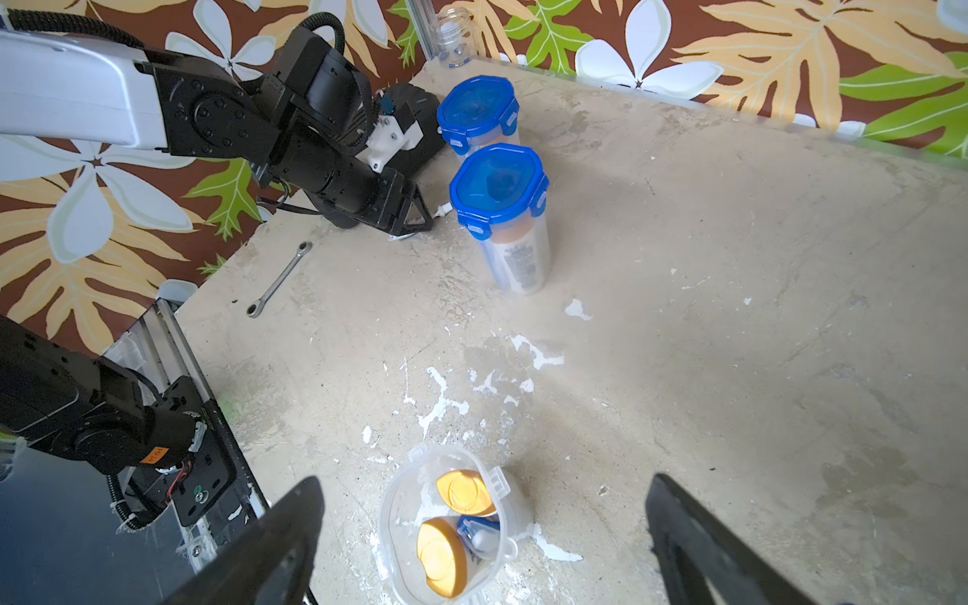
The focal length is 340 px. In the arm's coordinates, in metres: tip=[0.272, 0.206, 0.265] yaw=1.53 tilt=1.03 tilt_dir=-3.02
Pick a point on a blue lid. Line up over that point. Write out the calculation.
Blue lid: at (499, 185)
Spot straight below the gripper: (558, 516)
Offset right in the image ≈ -0.013 m
Offset up in the image ≈ 0.232 m
Image right, in the arm's axes = (cos(yaw), sin(yaw)) = (cos(1.53), sin(1.53)) = (0.041, 0.999)
Image up, in the arm's axes = (-sin(yaw), cos(yaw)) = (-0.999, 0.041)
Move = offset right × image right + offset up × image up = -0.013 × (0.041, 0.999) + 0.232 × (-0.999, 0.041) = (-0.232, -0.003) m
Goal = tip + move = (0.272, 0.206) + (-0.232, -0.003) = (0.040, 0.203) m
Distance to move = √((-0.232)² + (-0.003)²) = 0.232 m
Lined up to begin with (within 0.02 m)? 0.232 ≥ 0.02, so no
